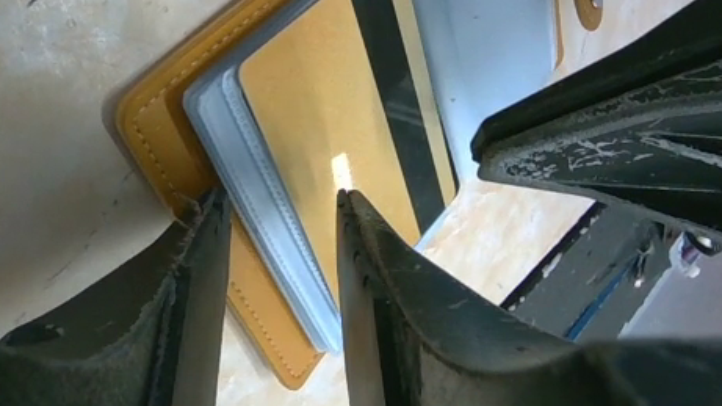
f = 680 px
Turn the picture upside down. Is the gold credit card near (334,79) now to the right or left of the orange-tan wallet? Left
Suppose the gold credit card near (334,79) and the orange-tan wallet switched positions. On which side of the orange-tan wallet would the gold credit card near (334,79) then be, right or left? Left
